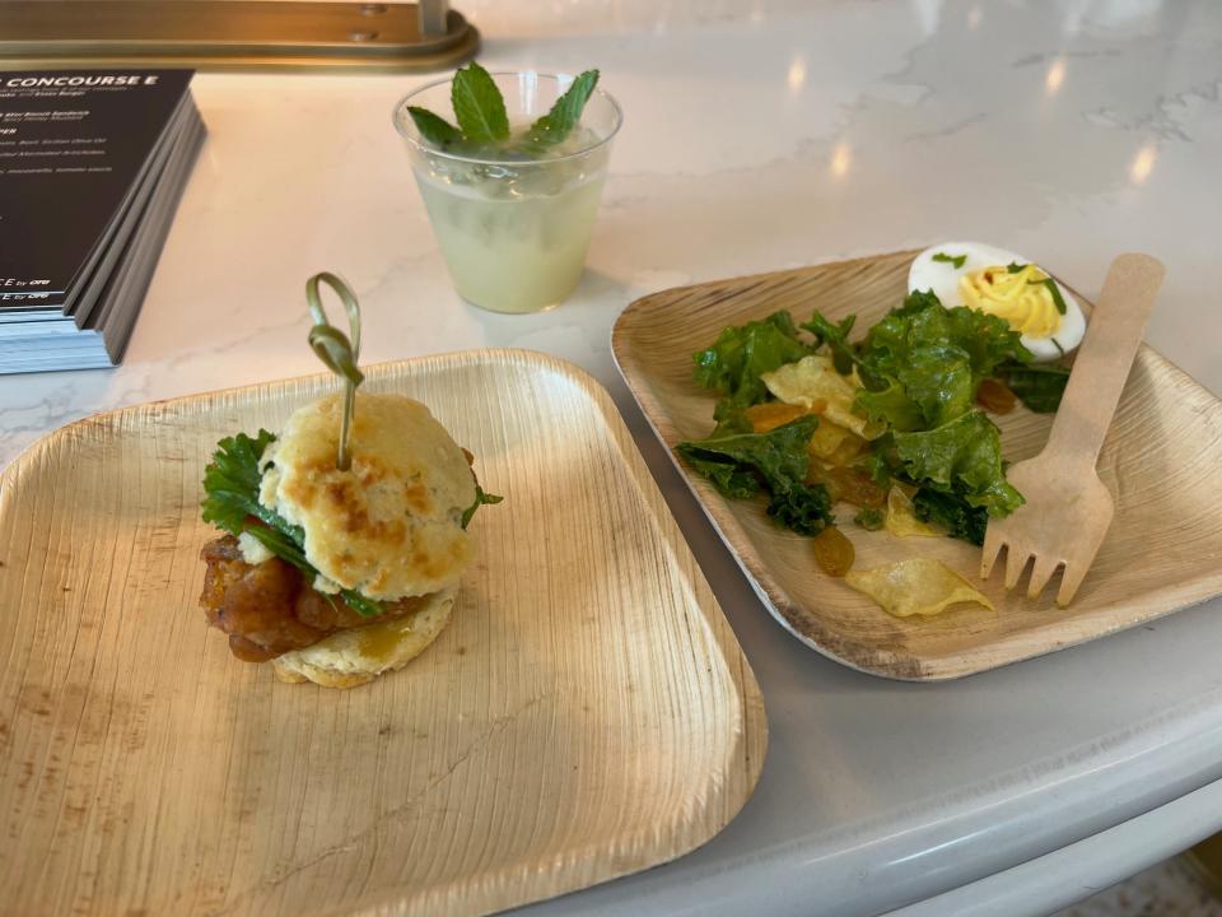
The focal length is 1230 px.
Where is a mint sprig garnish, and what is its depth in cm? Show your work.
Location: (494, 116)
Edges: (413, 119), (583, 108)
Span in the image = √((583 - 413)² + (119 - 108)²) = 170 px
True span ≈ 5.9 cm
Distance = focal length · true span / span in the image = 1230 · 5.9 / 170 = 42.7 cm
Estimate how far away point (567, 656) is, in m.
0.340
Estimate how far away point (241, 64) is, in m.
0.607
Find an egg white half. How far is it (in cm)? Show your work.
Location: (989, 259)
Edges: (920, 254), (1081, 338)
Span in the image = √((1081 - 920)² + (338 - 254)²) = 182 px
True span ≈ 6.7 cm
Distance = focal length · true span / span in the image = 1230 · 6.7 / 182 = 45.3 cm
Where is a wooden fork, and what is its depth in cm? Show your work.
Location: (1077, 446)
Edges: (1029, 596), (1141, 255)
Span in the image = √((1141 - 1029)² + (596 - 255)²) = 359 px
True span ≈ 11.4 cm
Distance = focal length · true span / span in the image = 1230 · 11.4 / 359 = 39.1 cm
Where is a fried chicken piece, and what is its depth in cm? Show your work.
Location: (274, 604)
Edges: (205, 589), (411, 611)
Span in the image = √((411 - 205)² + (611 - 589)²) = 207 px
True span ≈ 5.4 cm
Distance = focal length · true span / span in the image = 1230 · 5.4 / 207 = 32.1 cm
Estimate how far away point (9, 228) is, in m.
0.436
